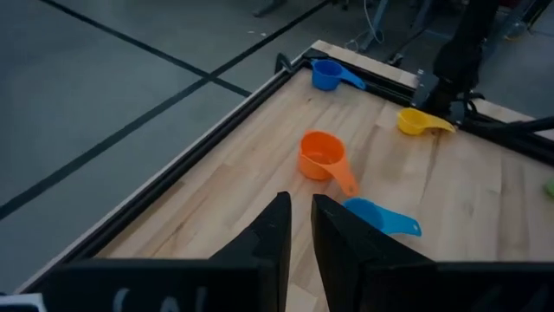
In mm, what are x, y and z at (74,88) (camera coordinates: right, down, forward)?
(-1403, -480, 1907)

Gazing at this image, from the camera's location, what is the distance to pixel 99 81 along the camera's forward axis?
1994 mm

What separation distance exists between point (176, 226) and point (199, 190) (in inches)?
2.91

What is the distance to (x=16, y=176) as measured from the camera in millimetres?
1389

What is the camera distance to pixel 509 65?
2926 mm

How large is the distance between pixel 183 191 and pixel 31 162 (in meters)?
1.505

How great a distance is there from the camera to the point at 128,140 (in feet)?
5.368

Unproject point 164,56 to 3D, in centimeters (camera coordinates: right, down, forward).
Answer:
(-95.4, -84.6, 231.7)

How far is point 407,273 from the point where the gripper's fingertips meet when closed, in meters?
0.066

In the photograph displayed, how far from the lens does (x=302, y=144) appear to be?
0.514m

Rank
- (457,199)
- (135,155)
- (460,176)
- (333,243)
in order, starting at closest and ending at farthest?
1. (333,243)
2. (457,199)
3. (460,176)
4. (135,155)

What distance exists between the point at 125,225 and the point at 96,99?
5.951 feet

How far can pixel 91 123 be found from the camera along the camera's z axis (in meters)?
1.701

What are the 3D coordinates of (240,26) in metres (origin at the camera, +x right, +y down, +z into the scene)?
(-0.397, -1.357, 2.869)

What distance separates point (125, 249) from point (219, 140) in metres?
0.254

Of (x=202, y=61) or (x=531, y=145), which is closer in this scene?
(x=531, y=145)

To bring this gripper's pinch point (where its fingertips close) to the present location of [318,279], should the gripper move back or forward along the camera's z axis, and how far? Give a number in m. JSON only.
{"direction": "forward", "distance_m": 0.291}

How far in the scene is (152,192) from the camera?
1.486ft

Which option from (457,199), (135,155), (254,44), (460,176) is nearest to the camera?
(457,199)

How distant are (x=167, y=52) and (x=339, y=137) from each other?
2239 mm

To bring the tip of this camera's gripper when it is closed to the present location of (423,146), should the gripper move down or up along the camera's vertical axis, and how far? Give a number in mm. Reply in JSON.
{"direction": "up", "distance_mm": 47}

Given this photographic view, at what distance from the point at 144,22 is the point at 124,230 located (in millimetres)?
2901

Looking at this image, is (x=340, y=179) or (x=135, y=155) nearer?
(x=340, y=179)

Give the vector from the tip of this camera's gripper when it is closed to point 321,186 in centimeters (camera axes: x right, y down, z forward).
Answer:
(6.8, 3.2, 40.5)

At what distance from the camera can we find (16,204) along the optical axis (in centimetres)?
128.8

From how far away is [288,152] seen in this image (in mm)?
562
